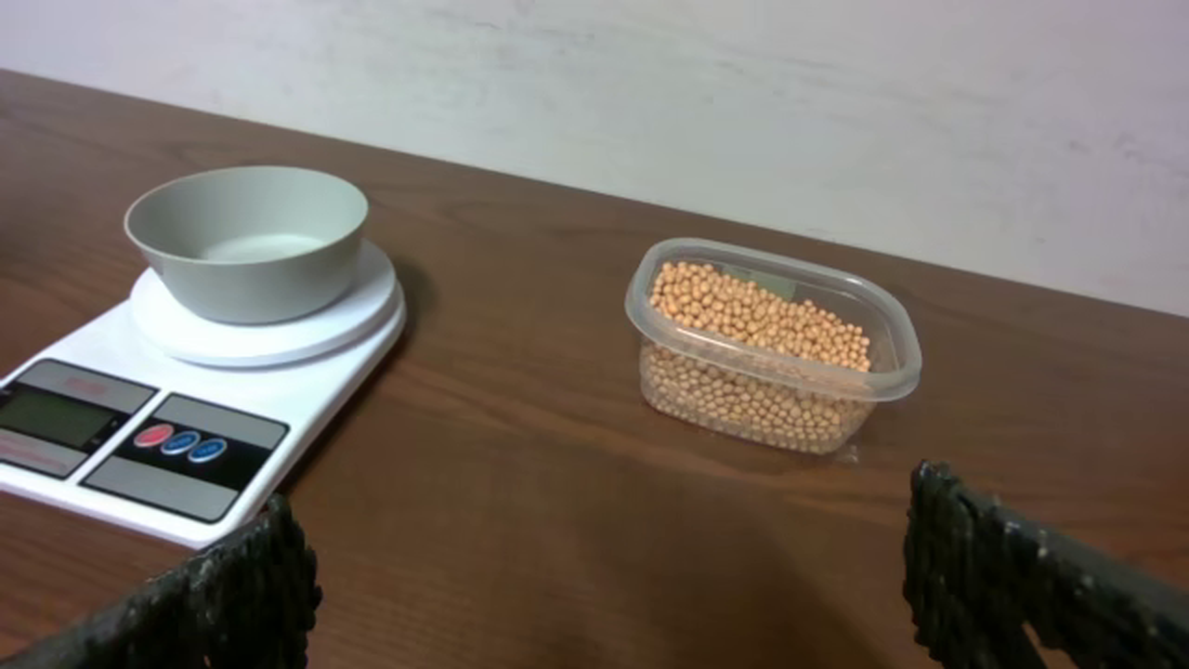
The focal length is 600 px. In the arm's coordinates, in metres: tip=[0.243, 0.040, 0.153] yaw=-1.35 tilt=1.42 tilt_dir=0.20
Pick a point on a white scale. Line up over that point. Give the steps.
White scale: at (168, 411)
Where the gripper would land: below the picture
Error right in the picture ≈ -0.188 m
Error up in the picture ≈ 0.160 m
Picture right, in the arm's axes = (cos(yaw), sin(yaw)) = (cos(-1.35), sin(-1.35)) = (0.219, -0.976)
Picture up, in the arm's axes = (-sin(yaw), cos(yaw)) = (0.976, 0.219)
Move = error right × picture right + error up × picture up = -0.188 × (0.219, -0.976) + 0.160 × (0.976, 0.219) = (0.115, 0.219) m
Goal = tip + move = (0.243, 0.040) + (0.115, 0.219) = (0.358, 0.259) m
Distance to move = √(0.115² + 0.219²) = 0.247 m
Lined up before moving (within 0.02 m)? 0.247 ≥ 0.02, so no
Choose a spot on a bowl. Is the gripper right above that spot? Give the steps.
Bowl: at (246, 233)
Where the gripper would land: below the picture
Error right in the picture ≈ -0.206 m
Error up in the picture ≈ 0.290 m
Picture right, in the arm's axes = (cos(yaw), sin(yaw)) = (cos(-1.35), sin(-1.35)) = (0.219, -0.976)
Picture up, in the arm's axes = (-sin(yaw), cos(yaw)) = (0.976, 0.219)
Move = error right × picture right + error up × picture up = -0.206 × (0.219, -0.976) + 0.290 × (0.976, 0.219) = (0.238, 0.265) m
Goal = tip + move = (0.243, 0.040) + (0.238, 0.265) = (0.481, 0.305) m
Distance to move = √(0.238² + 0.265²) = 0.356 m
Lined up (within 0.02 m)? 0.356 ≥ 0.02, so no
